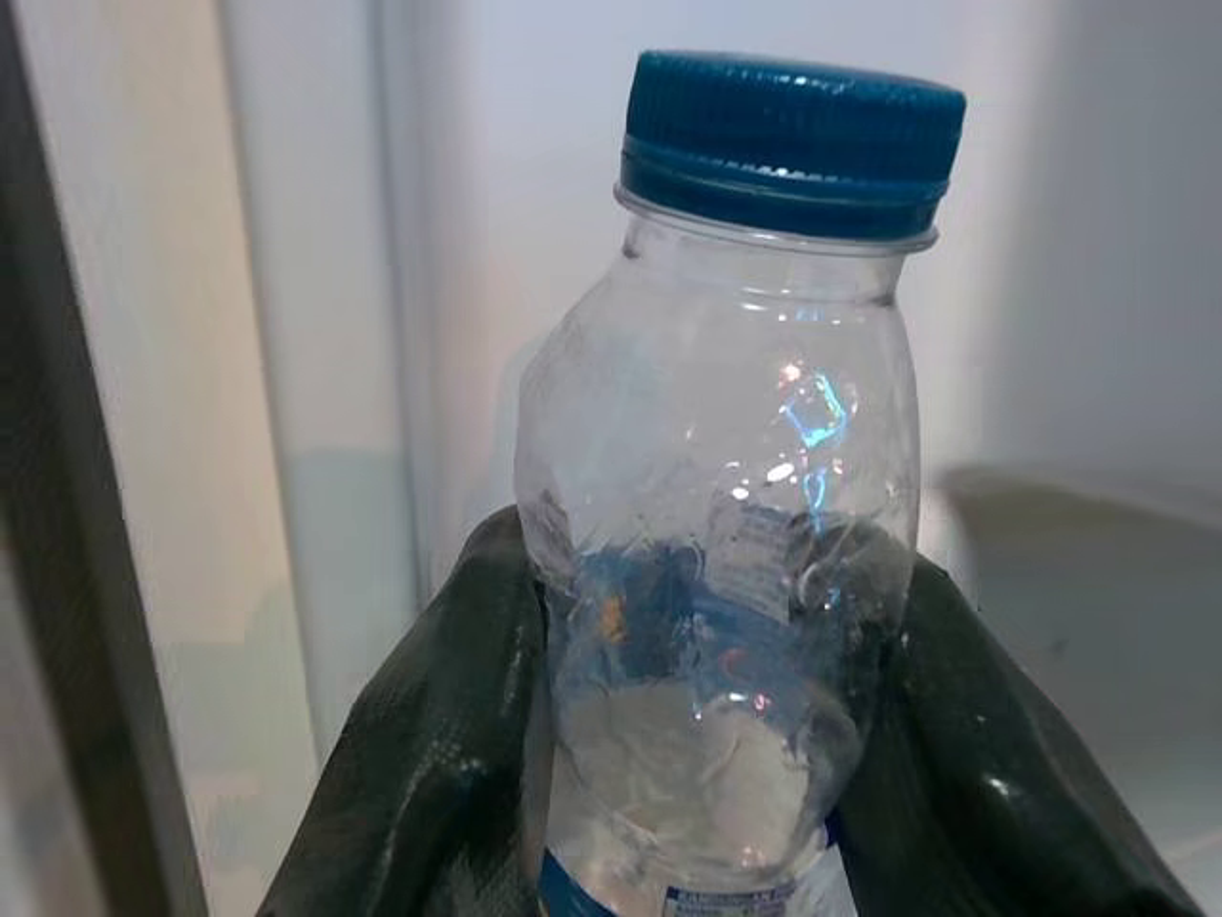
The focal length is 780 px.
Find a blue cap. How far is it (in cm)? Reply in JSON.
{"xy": [793, 119], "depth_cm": 6.1}
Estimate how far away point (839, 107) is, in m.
0.061
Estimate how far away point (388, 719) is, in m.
0.063
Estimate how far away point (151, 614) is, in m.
0.131
